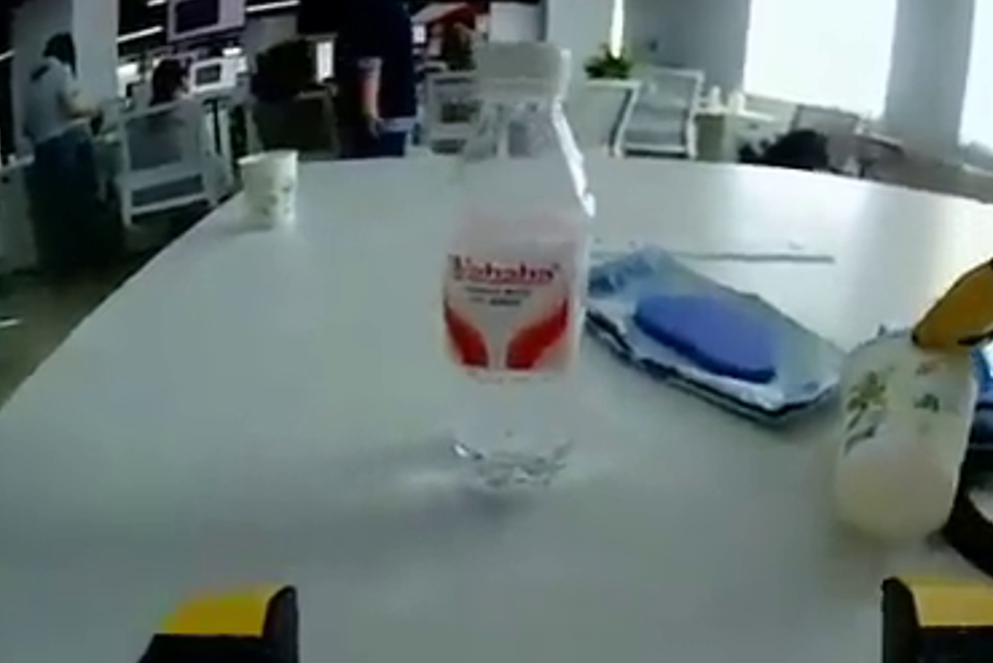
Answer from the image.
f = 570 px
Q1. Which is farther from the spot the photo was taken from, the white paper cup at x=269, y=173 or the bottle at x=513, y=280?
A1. white paper cup

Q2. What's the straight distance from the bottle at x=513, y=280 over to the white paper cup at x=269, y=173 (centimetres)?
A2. 50.8

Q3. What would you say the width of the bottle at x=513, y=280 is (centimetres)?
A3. 4.8

